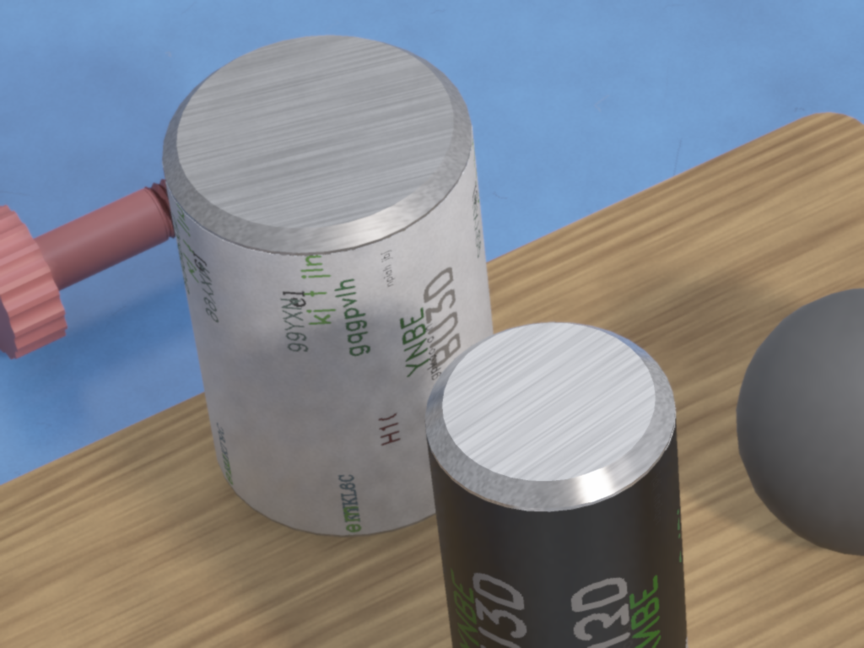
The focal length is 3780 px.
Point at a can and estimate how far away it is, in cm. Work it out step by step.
Pixel: (327, 272)
Edges: (297, 38), (387, 531)
Apparent size = √((387 - 297)² + (531 - 38)²) = 501 px
Physical size ≈ 12.6 cm
Depth = focal length · physical size / apparent size = 3780 · 12.6 / 501 = 95.1 cm
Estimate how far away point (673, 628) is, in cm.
83.3
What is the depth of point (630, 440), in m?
0.787
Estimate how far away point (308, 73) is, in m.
0.908
